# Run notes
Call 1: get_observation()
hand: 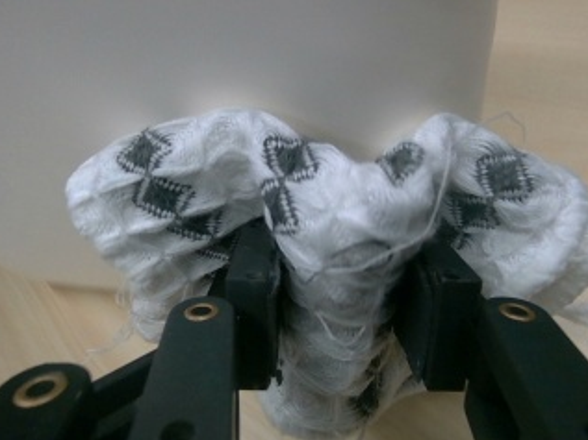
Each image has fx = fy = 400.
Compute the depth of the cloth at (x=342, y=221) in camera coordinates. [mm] 72
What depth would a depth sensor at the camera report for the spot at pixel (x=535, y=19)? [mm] 271
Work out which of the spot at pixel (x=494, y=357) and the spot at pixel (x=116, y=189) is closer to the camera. spot at pixel (x=494, y=357)
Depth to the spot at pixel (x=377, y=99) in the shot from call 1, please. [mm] 85
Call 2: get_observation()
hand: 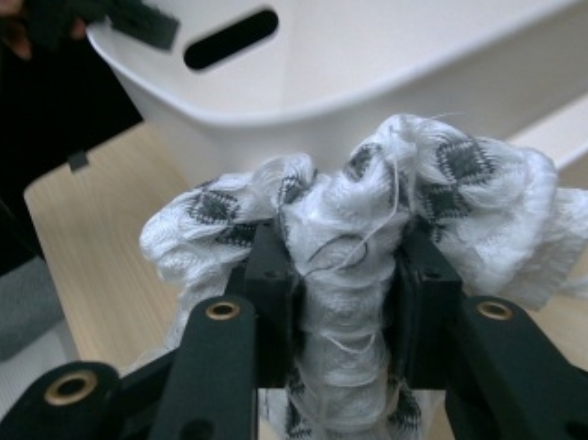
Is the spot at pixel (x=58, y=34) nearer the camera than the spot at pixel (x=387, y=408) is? no
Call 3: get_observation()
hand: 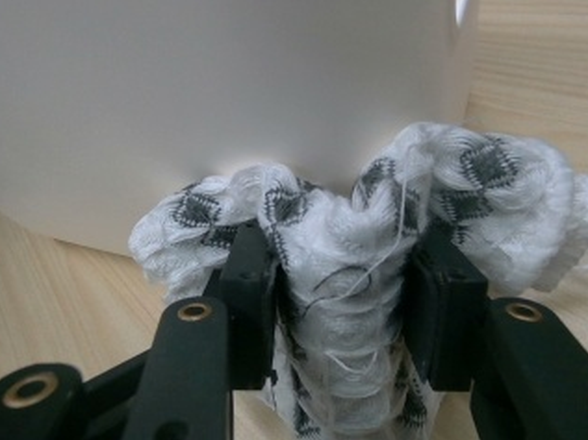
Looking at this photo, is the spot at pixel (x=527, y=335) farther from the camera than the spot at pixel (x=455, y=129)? no
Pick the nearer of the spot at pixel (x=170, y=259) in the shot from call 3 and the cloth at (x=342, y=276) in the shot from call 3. cloth at (x=342, y=276) in the shot from call 3
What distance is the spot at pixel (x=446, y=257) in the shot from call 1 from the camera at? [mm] 79
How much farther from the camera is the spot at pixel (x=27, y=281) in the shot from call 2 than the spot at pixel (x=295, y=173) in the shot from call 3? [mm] 1193
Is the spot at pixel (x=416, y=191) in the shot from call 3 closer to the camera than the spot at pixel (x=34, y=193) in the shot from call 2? yes
